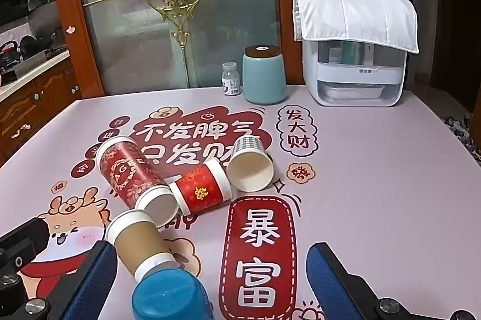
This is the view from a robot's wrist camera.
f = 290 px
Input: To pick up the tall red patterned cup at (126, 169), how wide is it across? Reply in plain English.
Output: Something like 0.066 metres.
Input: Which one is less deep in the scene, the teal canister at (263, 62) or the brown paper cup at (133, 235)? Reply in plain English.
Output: The brown paper cup is closer to the camera.
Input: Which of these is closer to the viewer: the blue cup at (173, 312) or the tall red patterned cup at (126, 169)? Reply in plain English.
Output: Closer: the blue cup
